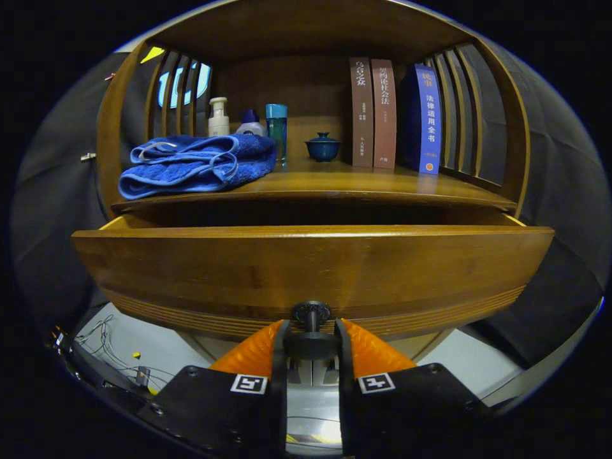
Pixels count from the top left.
What's the depth of the drawer at pixel 310,267 in this frame in cm?
12.0

What's the depth to the dark blue cap at pixel 250,115 in cm?
35.6

Identify the one closer to the camera: the blue book at pixel 426,120 or the folded blue towel at pixel 197,165.
folded blue towel

Find which of the surface at 480,152 and the surface at 172,124 lies farther from the camera.
surface at 172,124

Tell me the distance from the camera to the surface at 234,252. I need it in cm.
11.7

For this image, determine the depth of the white pump bottle at pixel 218,117. I need it in cm.
33.7

Quick one: depth of the tall teal container at pixel 276,131 in cm?
34.8

